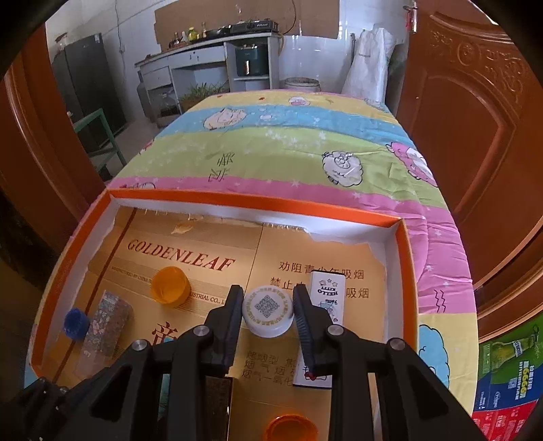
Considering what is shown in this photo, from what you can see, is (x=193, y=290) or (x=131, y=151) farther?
(x=131, y=151)

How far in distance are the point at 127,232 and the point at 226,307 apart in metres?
0.16

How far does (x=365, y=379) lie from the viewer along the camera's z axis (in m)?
0.05

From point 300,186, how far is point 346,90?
1370mm

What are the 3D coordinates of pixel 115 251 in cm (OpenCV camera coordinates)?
(-15.9, 1.5, 17.1)

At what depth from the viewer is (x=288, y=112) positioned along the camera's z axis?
337 millimetres

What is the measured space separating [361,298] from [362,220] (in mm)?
58

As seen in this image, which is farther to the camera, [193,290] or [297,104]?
[297,104]

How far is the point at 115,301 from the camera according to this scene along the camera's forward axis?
12.0cm

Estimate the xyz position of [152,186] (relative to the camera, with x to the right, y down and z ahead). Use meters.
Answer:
(-0.149, -0.064, 0.230)

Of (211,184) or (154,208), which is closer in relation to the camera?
(154,208)

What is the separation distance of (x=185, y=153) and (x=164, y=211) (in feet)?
0.42

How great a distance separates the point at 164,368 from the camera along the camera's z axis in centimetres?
6.3

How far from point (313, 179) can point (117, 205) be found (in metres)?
0.23

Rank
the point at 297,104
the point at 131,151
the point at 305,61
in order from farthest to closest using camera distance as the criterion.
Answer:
the point at 131,151, the point at 305,61, the point at 297,104

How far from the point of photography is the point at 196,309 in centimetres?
13.7

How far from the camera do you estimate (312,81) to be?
1.35 m

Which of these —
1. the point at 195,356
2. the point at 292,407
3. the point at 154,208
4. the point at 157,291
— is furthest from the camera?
the point at 154,208

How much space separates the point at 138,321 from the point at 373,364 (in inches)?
6.25

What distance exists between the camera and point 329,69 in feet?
4.48

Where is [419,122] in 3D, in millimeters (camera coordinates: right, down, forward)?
(590, -453, 568)

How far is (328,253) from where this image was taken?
158 millimetres

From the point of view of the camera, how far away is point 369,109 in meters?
0.36
